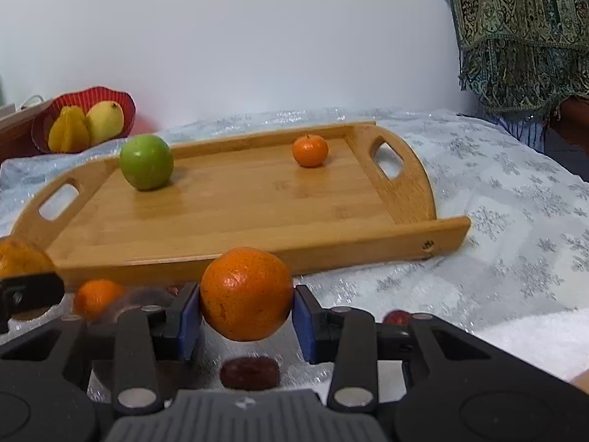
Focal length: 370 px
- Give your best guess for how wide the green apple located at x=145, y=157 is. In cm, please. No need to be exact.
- Around 6 centimetres.
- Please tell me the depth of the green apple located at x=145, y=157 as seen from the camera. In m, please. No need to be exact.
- Around 0.37 metres.
